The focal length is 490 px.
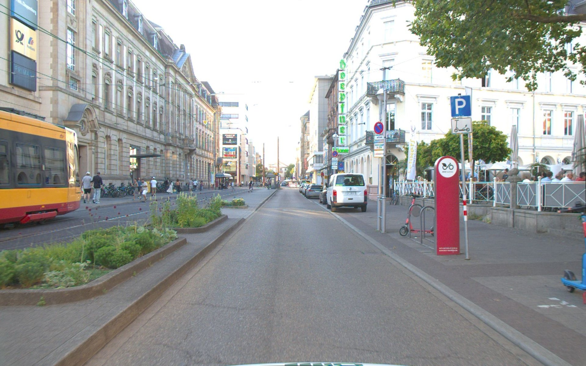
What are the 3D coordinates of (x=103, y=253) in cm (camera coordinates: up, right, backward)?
(-106, -296, -747)

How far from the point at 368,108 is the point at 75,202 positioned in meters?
30.8

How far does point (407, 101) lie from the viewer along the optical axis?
40287 millimetres

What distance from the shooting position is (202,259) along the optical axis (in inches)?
378

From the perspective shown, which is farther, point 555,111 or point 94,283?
point 555,111

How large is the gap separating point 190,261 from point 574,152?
23.6m

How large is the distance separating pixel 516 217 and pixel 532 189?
45.4 inches

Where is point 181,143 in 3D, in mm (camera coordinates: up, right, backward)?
(5299, -17674, -74963)

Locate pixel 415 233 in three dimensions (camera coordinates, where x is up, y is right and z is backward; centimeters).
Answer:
(-150, 349, -1456)

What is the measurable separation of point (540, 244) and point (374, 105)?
31208 millimetres

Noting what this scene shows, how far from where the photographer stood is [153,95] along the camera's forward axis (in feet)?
206

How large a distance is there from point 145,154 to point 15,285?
49905mm

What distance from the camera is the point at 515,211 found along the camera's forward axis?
52.2 feet

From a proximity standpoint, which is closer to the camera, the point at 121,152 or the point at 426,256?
the point at 426,256

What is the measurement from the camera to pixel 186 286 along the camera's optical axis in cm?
708

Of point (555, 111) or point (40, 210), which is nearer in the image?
point (40, 210)

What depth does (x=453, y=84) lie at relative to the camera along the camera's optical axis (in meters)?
41.6

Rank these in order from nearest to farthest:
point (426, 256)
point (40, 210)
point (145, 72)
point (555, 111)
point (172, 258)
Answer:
point (172, 258)
point (426, 256)
point (40, 210)
point (555, 111)
point (145, 72)

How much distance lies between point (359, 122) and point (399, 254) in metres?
40.1

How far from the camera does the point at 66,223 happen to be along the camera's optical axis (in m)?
16.4

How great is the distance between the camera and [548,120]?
146 feet

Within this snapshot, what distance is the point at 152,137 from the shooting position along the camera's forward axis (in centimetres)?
6056

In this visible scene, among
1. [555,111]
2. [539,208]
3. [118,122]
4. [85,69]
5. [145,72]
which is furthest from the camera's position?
[145,72]
